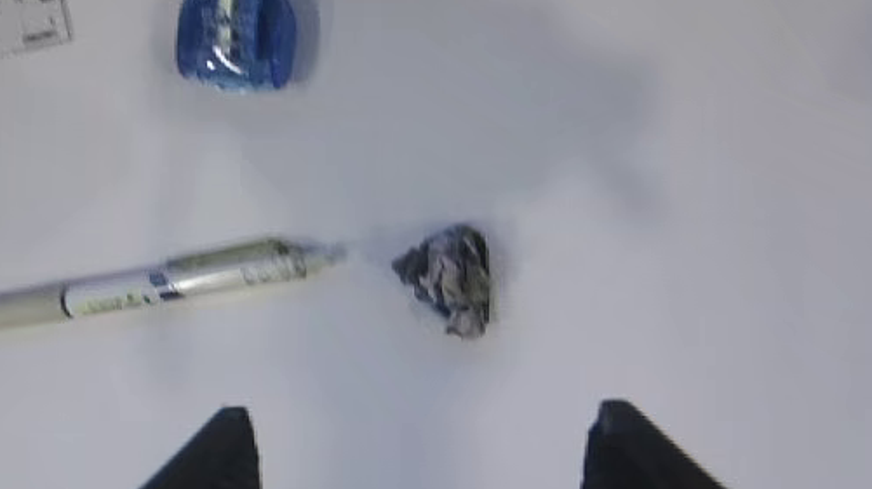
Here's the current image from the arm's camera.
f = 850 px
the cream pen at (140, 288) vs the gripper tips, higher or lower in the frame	higher
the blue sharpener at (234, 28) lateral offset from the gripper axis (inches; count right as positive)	-2
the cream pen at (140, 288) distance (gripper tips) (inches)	8
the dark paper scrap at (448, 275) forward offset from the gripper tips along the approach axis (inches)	5
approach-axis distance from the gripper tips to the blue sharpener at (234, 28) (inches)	7
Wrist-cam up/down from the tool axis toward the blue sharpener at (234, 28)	up
